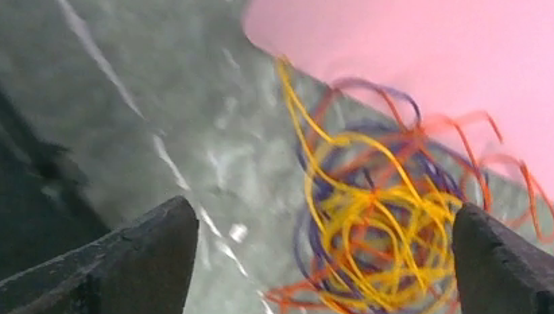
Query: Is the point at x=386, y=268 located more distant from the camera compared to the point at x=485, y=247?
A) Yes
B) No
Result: A
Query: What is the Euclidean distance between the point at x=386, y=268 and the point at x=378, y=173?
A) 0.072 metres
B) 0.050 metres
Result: B
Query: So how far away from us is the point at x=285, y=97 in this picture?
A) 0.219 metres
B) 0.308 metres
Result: B
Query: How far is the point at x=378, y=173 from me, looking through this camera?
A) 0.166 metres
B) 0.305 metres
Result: B
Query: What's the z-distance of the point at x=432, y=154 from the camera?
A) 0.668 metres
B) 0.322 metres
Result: B
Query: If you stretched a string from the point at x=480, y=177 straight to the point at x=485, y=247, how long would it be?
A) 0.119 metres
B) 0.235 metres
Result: B
